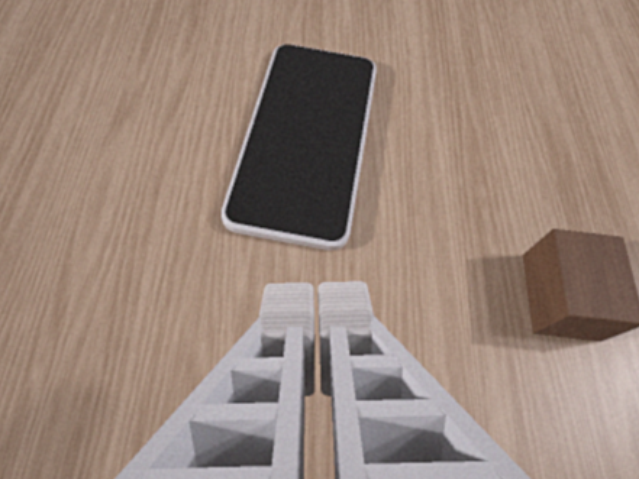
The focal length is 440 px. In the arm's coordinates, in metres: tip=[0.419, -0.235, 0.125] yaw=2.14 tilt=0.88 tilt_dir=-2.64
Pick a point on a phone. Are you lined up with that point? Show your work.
Phone: at (303, 149)
Where the gripper would land if lowered vertically: (300, 386)
Gap right in the image ~ 0.003 m
Gap up in the image ~ 0.130 m
Image right, in the arm's axes = (cos(yaw), sin(yaw)) = (cos(2.14), sin(2.14)) = (-0.539, 0.842)
Image up, in the arm's axes = (-sin(yaw), cos(yaw)) = (-0.842, -0.539)
Move = gap right * image right + gap up * image up = 0.003 * (-0.539, 0.842) + 0.130 * (-0.842, -0.539) = (-0.111, -0.068) m
Target = tip + move = (0.419, -0.235) + (-0.111, -0.068) = (0.308, -0.303) m
Distance to move = sqrt((-0.111)**2 + (-0.068)**2) = 0.130 m
Lined up (within 0.02 m)? 0.130 >= 0.02, so no
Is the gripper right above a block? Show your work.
Block: at (581, 287)
Where the gripper would land if lowered vertically: (300, 386)
Gap right in the image ~ 0.127 m
Gap up in the image ~ 0.036 m
Image right, in the arm's axes = (cos(yaw), sin(yaw)) = (cos(2.14), sin(2.14)) = (-0.539, 0.842)
Image up, in the arm's axes = (-sin(yaw), cos(yaw)) = (-0.842, -0.539)
Move = gap right * image right + gap up * image up = 0.127 * (-0.539, 0.842) + 0.036 * (-0.842, -0.539) = (-0.099, 0.088) m
Target = tip + move = (0.419, -0.235) + (-0.099, 0.088) = (0.320, -0.147) m
Distance to move = sqrt((-0.099)**2 + 0.088**2) = 0.132 m
Lined up (within 0.02 m)? 0.132 >= 0.02, so no
